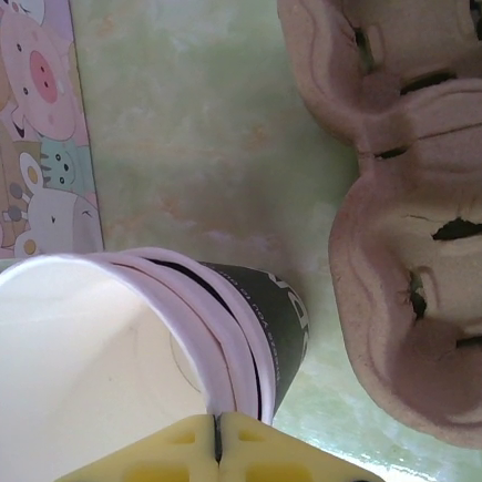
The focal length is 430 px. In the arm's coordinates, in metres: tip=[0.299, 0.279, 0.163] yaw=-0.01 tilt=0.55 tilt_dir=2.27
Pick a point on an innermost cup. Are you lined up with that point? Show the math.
Innermost cup: at (71, 366)
Spot straight below the gripper: (260, 390)
Offset right in the picture ≈ -0.078 m
Offset up in the picture ≈ -0.002 m
Picture right, in the arm's axes = (cos(yaw), sin(yaw)) = (cos(-0.01), sin(-0.01)) = (1.000, -0.010)
Picture up, in the arm's axes = (-sin(yaw), cos(yaw)) = (0.010, 1.000)
Move = offset right · picture right + offset up · picture up = -0.078 · (1.000, -0.010) + (-0.002) · (0.010, 1.000) = (-0.078, -0.001) m
Goal = tip + move = (0.299, 0.279) + (-0.078, -0.001) = (0.221, 0.278) m
Distance to move = √((-0.078)² + (-0.001)²) = 0.078 m
Lined up (within 0.02 m)? 0.078 ≥ 0.02, so no
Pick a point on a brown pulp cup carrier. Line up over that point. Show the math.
Brown pulp cup carrier: at (441, 89)
Spot straight below the gripper: (260, 390)
Offset right in the picture ≈ 0.054 m
Offset up in the picture ≈ 0.097 m
Picture right, in the arm's axes = (cos(yaw), sin(yaw)) = (cos(-0.01), sin(-0.01)) = (1.000, -0.010)
Picture up, in the arm's axes = (-sin(yaw), cos(yaw)) = (0.010, 1.000)
Move = offset right · picture right + offset up · picture up = 0.054 · (1.000, -0.010) + 0.097 · (0.010, 1.000) = (0.055, 0.096) m
Goal = tip + move = (0.299, 0.279) + (0.055, 0.096) = (0.354, 0.375) m
Distance to move = √(0.055² + 0.096²) = 0.111 m
Lined up to begin with (within 0.02 m)? 0.111 ≥ 0.02, so no
